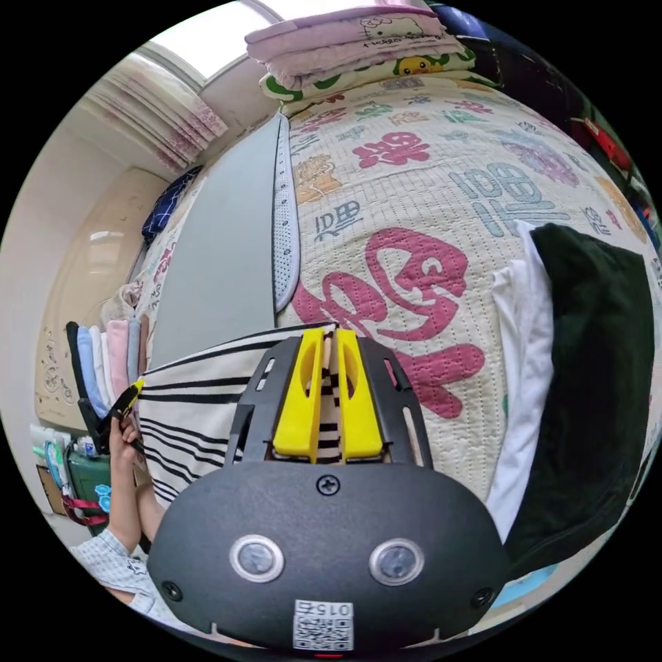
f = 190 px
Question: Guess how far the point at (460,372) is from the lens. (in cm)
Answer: 17.5 centimetres

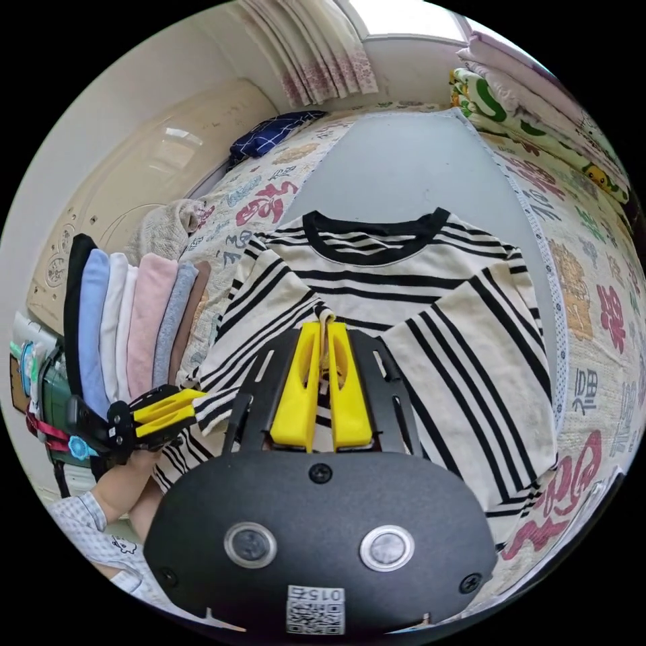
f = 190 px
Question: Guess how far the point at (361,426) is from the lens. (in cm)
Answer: 6.2 centimetres

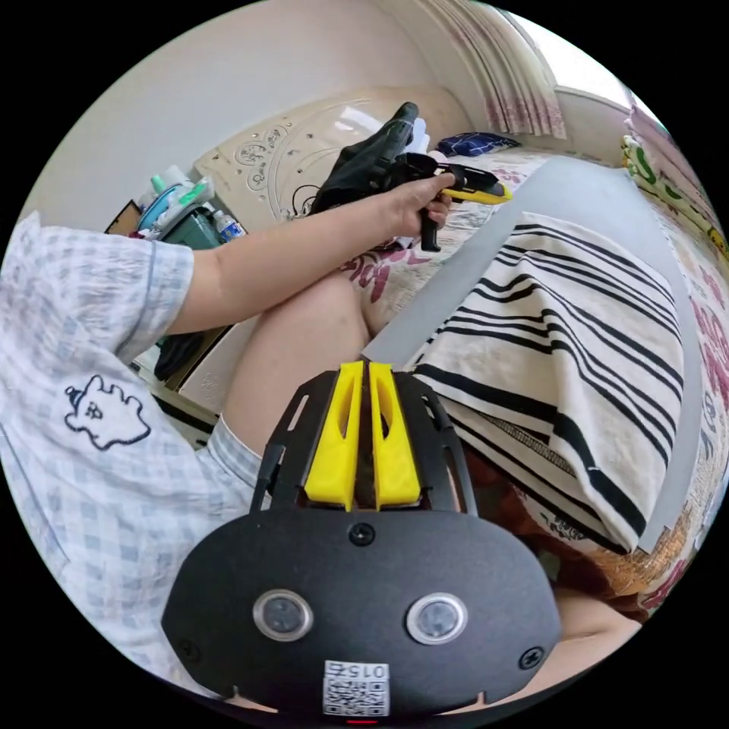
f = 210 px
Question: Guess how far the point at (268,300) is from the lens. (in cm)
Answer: 20.6 centimetres

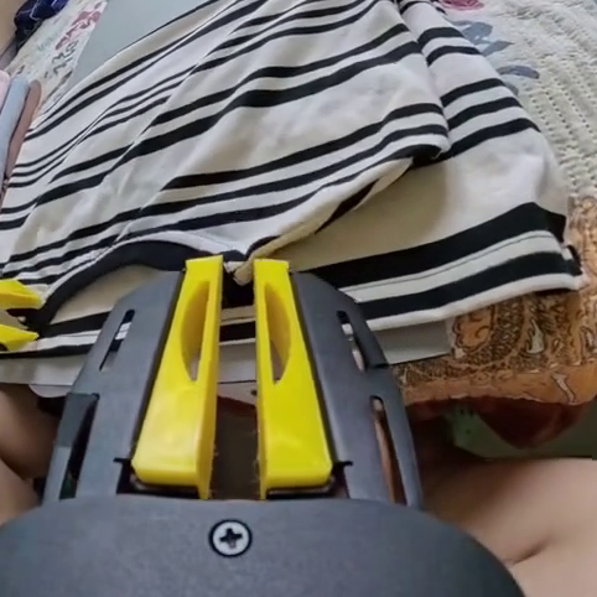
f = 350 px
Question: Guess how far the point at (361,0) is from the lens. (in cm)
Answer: 26.3 centimetres

